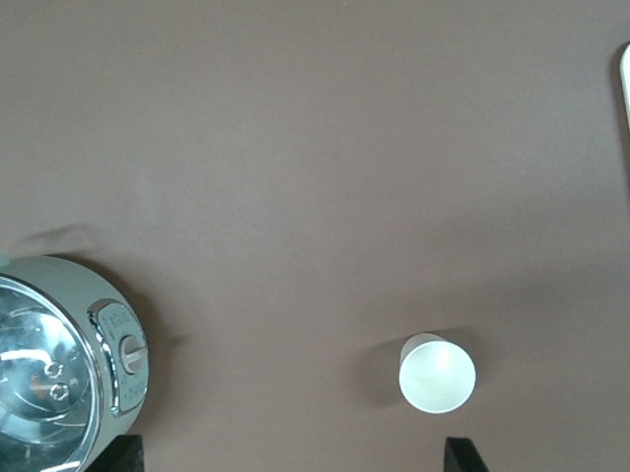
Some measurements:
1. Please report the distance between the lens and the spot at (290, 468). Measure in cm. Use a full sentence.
The camera sees the spot at (290, 468) at a depth of 60.8 cm.
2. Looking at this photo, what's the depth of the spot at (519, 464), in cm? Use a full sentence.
In this image, the depth of the spot at (519, 464) is roughly 59.1 cm.
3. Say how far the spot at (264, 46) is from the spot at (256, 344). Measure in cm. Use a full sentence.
The vector from the spot at (264, 46) to the spot at (256, 344) has a length of 34.4 cm.
